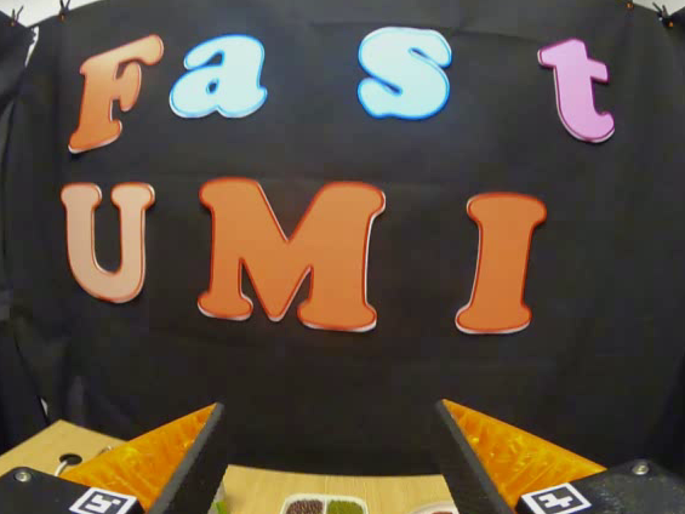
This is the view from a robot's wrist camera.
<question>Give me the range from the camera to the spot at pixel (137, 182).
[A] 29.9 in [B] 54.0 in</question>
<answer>[A]</answer>
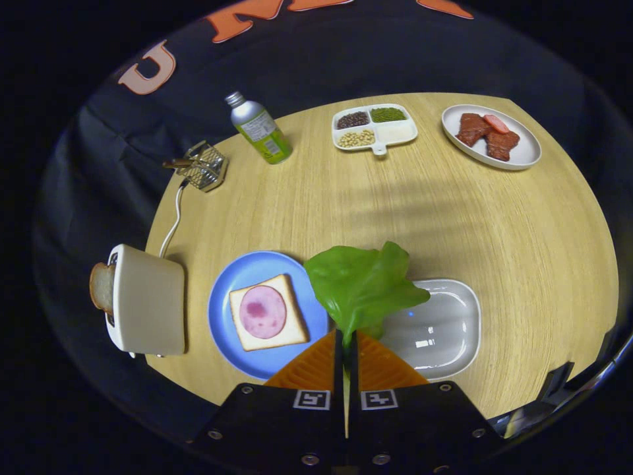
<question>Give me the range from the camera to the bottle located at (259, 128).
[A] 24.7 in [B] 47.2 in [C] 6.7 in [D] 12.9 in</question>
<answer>[D]</answer>
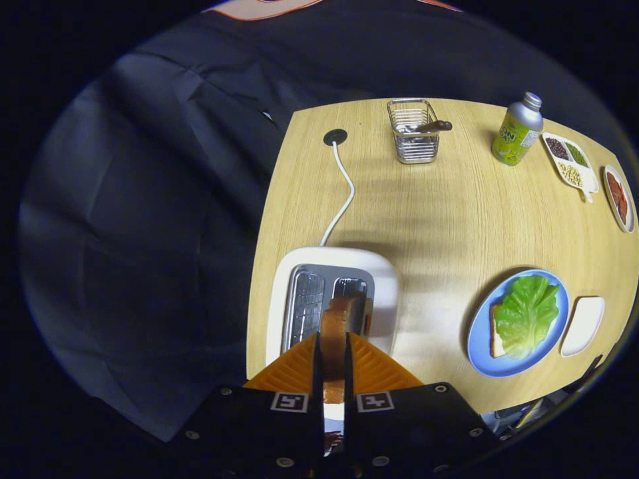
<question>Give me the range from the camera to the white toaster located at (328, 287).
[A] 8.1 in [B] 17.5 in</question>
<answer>[A]</answer>
